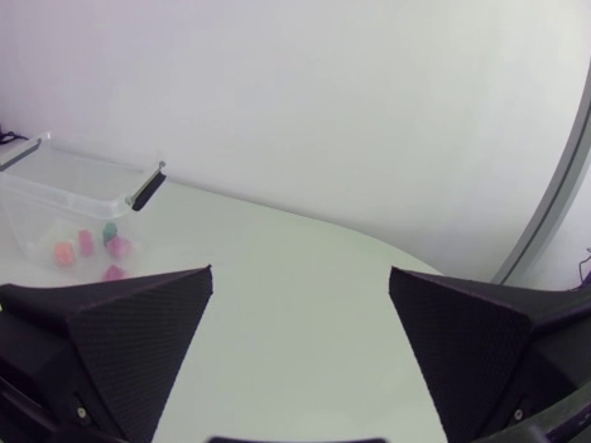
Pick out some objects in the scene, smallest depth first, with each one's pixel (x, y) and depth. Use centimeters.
pink cube: [63, 251]; 35.0 cm
pink cube: [85, 239]; 39.5 cm
pink cube: [119, 248]; 41.7 cm

